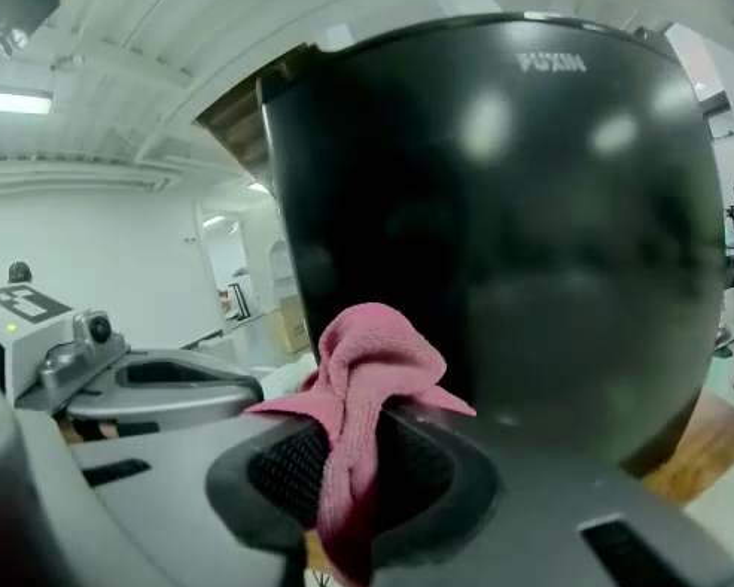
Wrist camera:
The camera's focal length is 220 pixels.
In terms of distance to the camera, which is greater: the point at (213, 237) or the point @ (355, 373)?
The point at (213, 237).

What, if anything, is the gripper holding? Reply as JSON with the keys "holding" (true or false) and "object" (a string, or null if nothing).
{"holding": true, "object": "pink cloth"}

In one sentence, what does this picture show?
A gripper holds a pink cloth in front of a large, glossy black appliance-like object in a white-walled room.

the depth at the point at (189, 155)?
2.03 m.

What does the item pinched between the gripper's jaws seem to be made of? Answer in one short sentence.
It seems to be made of soft, textured fabric.

